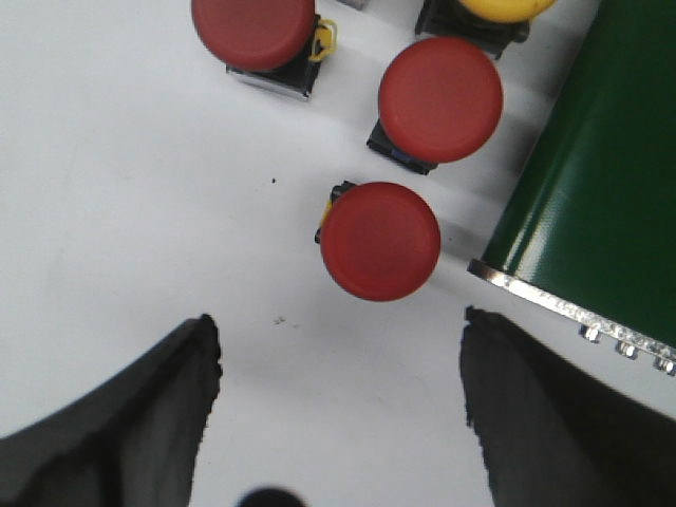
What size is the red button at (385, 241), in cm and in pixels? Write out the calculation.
True size ≈ 3.8 cm
Edges: (320, 241), (439, 241)
Size in the image = 439 − 320 = 119 px
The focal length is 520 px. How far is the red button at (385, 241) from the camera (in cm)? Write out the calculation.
Depth = focal length × true size ÷ size in the image = 520 × 3.8 ÷ 119 = 16.6 cm
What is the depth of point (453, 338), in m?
0.240
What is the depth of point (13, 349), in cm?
24.4
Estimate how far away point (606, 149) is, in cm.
16.5
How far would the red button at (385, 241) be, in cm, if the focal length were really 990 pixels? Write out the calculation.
Depth = focal length × true size ÷ size in the image = 990 × 3.8 ÷ 119 = 31.6 cm
